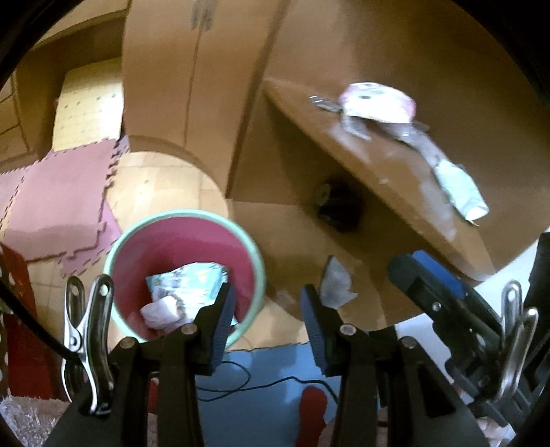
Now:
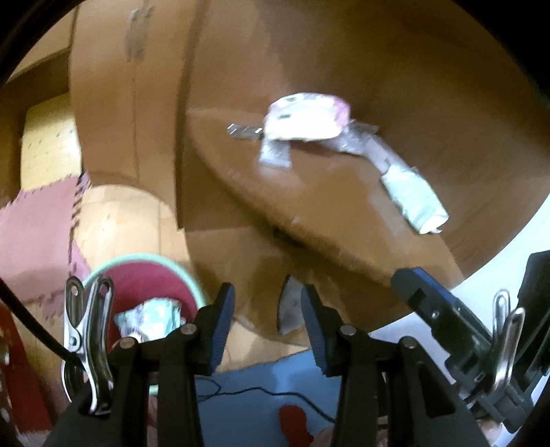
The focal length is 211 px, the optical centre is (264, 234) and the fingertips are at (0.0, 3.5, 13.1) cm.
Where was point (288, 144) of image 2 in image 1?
[364, 122]
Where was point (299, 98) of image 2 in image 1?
[374, 85]
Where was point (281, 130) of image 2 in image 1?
[360, 109]
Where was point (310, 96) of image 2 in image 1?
[383, 86]
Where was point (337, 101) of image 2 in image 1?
[405, 95]
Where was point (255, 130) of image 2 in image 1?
[335, 105]
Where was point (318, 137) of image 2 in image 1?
[391, 121]
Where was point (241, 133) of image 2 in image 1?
[324, 104]
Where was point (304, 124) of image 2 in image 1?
[380, 107]
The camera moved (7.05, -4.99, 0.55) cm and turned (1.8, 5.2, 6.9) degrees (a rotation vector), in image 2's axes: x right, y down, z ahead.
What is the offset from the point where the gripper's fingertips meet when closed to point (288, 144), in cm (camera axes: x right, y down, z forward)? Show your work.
Same point in image 1: (364, 122)
Lens distortion: too large to triangulate
Estimated depth ≈ 27.5 cm
Right of the camera ≈ 3.3 cm
Down from the camera ≈ -12.5 cm
From the fingertips = (right, down, depth) - fingertips = (3.3, -12.5, 27.5) - (0.0, 3.5, 13.1) = (3.3, -16.0, 14.4) cm
Between the fingers? no
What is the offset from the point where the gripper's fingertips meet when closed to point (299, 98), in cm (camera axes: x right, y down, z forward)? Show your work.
Same point in image 1: (374, 85)
Lens distortion: too large to triangulate
Estimated depth ≈ 24.3 cm
Right of the camera ≈ 4.7 cm
Down from the camera ≈ -18.7 cm
From the fingertips = (right, down, depth) - fingertips = (4.7, -18.7, 24.3) - (0.0, 3.5, 13.1) = (4.7, -22.2, 11.2) cm
Between the fingers? no
